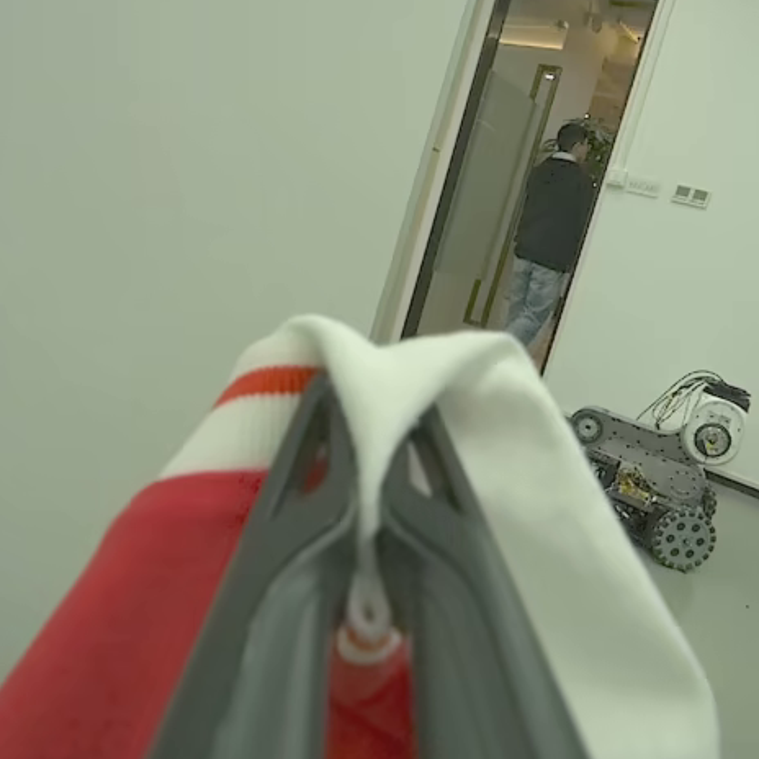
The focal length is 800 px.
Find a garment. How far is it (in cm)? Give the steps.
Position in the image: (561, 192)
Endpoints: (538, 262), (572, 158)
Size in the image = sqrt((572 - 538)^2 + (262 - 158)^2) = 109 px
Real size: about 55.6 cm
Distance from the camera = focal length * real size / size in the image = 800 * 55.6 / 109 = 408.1 cm
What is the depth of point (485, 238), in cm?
434.9
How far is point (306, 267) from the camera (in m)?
1.077
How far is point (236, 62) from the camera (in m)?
0.864
